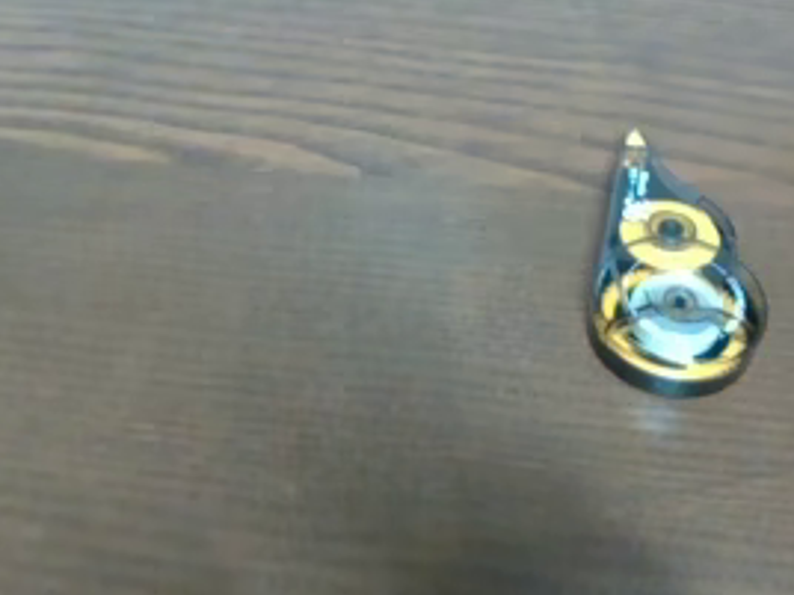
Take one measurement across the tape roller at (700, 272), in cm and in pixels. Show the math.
Real span ≈ 4.4 cm
Endpoints: (599, 252), (756, 284)
Apparent span = √((756 − 599)² + (284 − 252)²) = 160 px
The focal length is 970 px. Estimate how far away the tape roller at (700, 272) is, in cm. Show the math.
Distance from the camera = focal length × real span ÷ apparent span = 970 × 4.4 ÷ 160 = 26.7 cm
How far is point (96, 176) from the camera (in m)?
0.30
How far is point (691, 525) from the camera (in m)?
0.23
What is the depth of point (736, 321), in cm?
25.5
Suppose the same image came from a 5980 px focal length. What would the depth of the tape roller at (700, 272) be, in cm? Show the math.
Distance from the camera = focal length × real span ÷ apparent span = 5980 × 4.4 ÷ 160 = 164.5 cm
